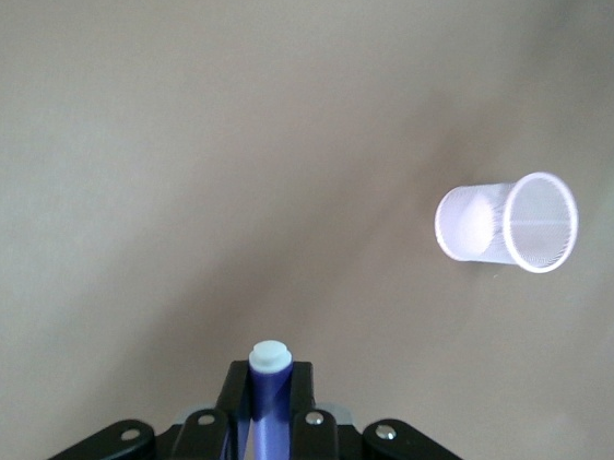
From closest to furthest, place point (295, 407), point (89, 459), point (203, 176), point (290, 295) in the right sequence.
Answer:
point (89, 459) < point (295, 407) < point (203, 176) < point (290, 295)

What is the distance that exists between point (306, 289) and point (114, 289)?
6.28 inches

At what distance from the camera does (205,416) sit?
117 mm

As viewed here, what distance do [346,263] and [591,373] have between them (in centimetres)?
38.2

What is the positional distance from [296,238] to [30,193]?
208 millimetres

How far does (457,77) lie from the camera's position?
0.46m

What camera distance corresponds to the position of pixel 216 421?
11.6cm

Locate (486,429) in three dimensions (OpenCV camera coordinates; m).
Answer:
(0.197, 0.219, 0.468)

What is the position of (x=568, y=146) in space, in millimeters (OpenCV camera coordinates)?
(323, -103, 527)

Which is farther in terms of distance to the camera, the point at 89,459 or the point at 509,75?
the point at 509,75

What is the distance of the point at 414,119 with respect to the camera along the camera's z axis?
43.2 centimetres

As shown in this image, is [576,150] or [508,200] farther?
[576,150]

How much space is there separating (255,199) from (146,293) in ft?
0.38

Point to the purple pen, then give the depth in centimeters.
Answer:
(269, 401), 14.3 centimeters

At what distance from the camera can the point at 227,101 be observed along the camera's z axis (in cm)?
35.4

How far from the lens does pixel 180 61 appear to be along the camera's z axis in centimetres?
33.8

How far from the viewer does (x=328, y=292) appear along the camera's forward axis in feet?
1.28

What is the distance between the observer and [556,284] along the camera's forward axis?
20.30 inches
